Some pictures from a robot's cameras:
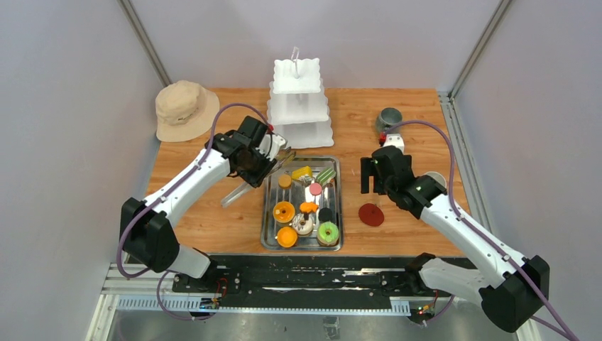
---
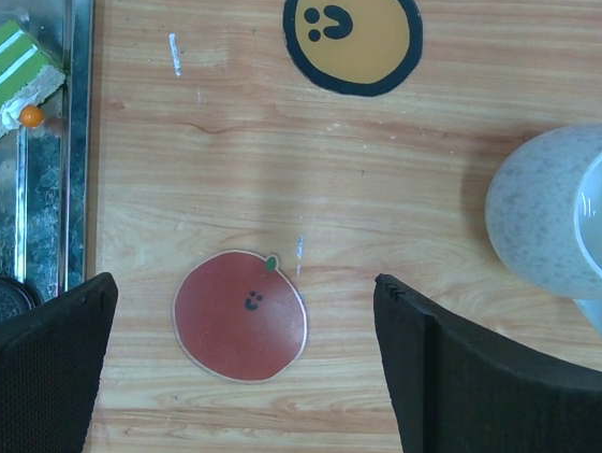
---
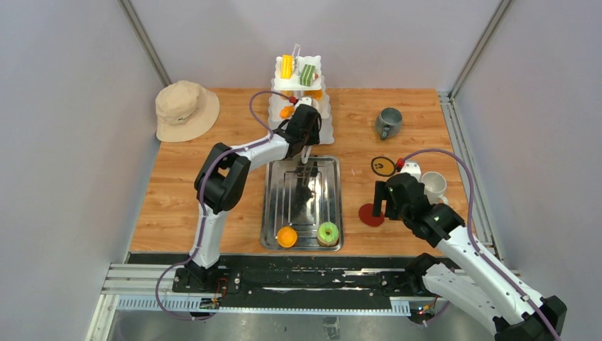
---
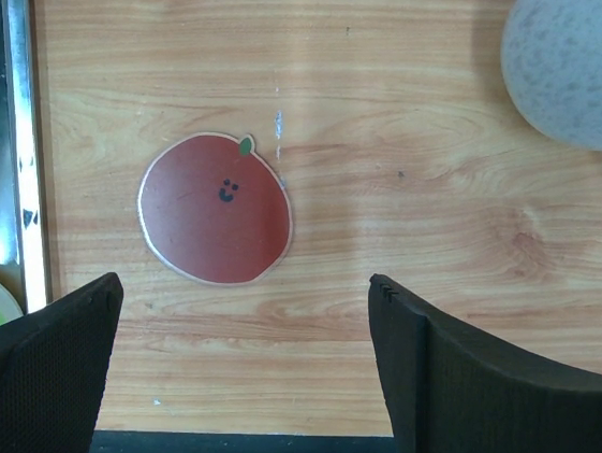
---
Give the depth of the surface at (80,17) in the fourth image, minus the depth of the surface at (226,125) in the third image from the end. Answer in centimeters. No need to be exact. -4 centimetres.
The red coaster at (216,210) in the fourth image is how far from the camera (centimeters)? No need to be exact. 26 centimetres.
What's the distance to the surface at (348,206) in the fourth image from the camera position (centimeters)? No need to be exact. 26 centimetres.
